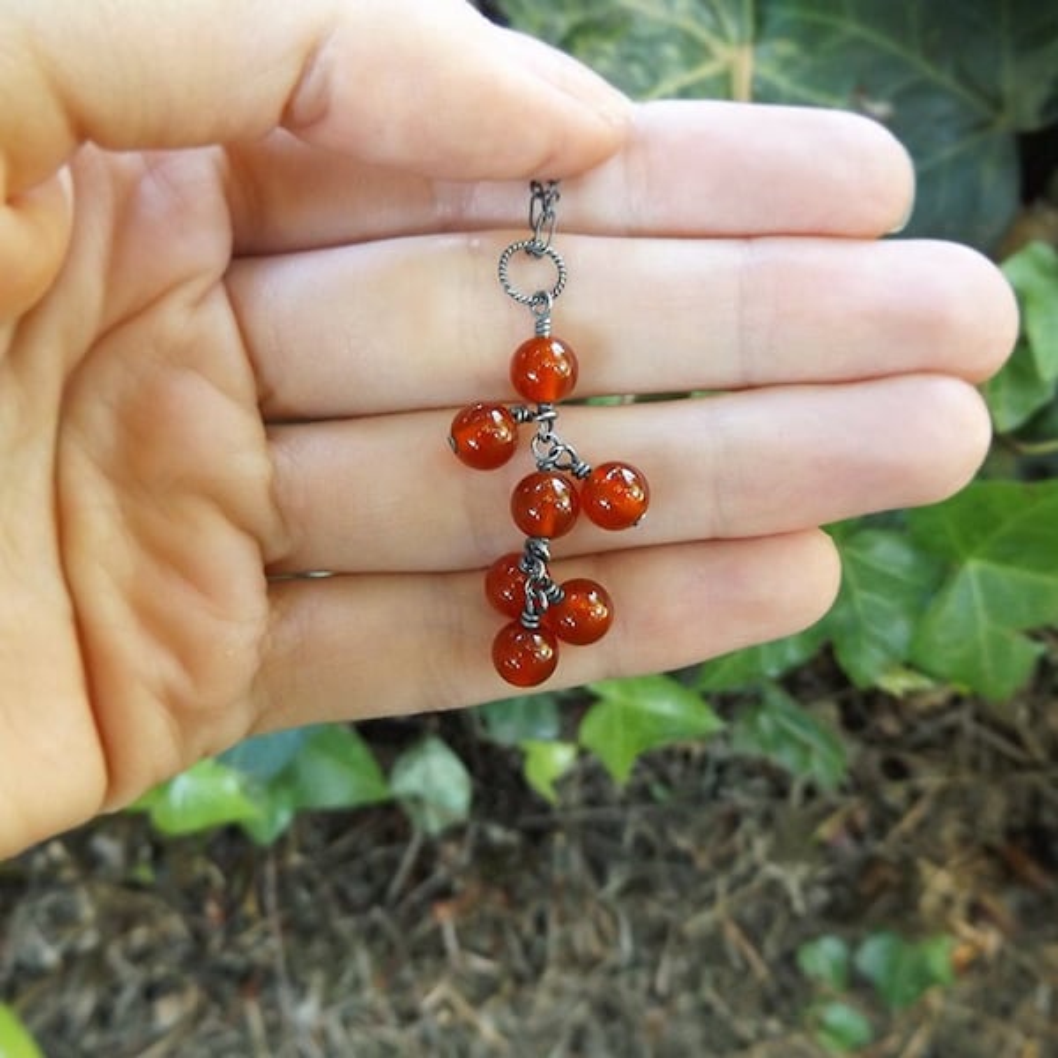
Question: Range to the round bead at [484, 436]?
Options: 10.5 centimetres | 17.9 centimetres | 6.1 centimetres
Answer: 17.9 centimetres

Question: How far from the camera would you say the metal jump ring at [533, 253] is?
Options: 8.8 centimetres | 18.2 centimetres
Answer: 18.2 centimetres

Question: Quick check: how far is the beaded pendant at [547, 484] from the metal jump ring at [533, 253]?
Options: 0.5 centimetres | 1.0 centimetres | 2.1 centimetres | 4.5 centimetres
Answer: 2.1 centimetres

